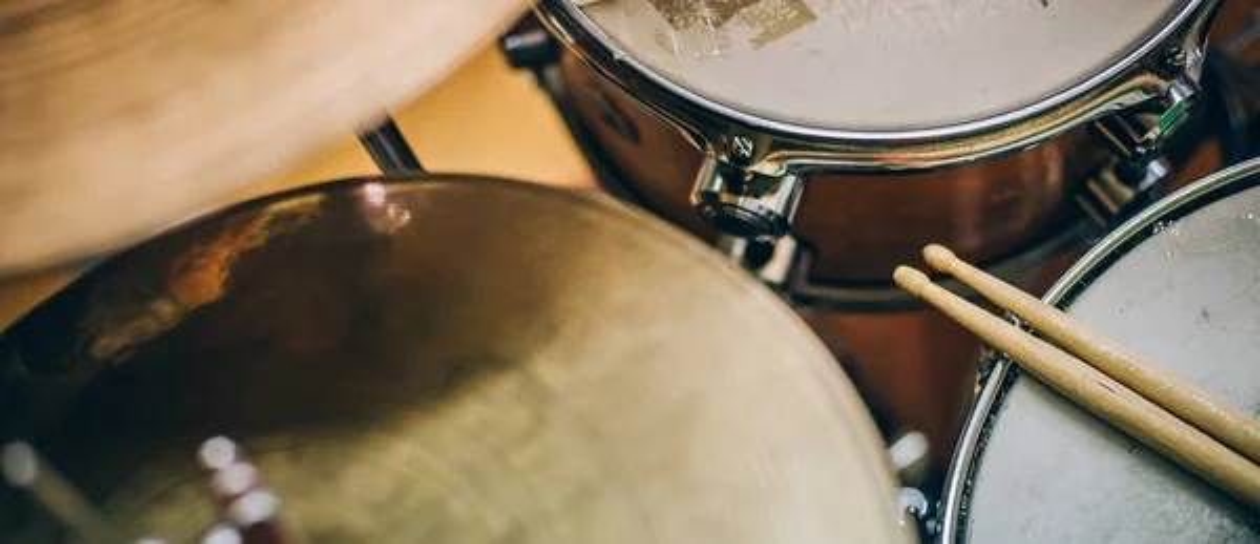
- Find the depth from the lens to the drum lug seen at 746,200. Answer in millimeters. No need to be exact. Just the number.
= 569
